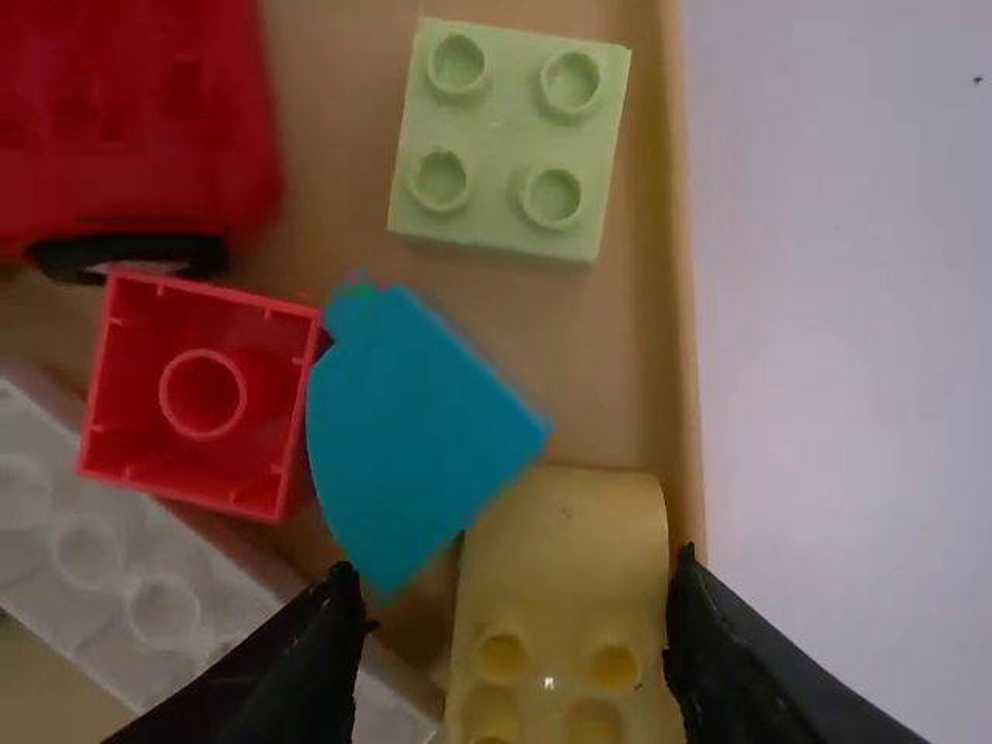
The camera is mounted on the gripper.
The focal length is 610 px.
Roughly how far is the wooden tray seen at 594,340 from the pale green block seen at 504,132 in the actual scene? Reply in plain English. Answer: Measured in 3D, the distance from the wooden tray seen at 594,340 to the pale green block seen at 504,132 is 3.9 cm.
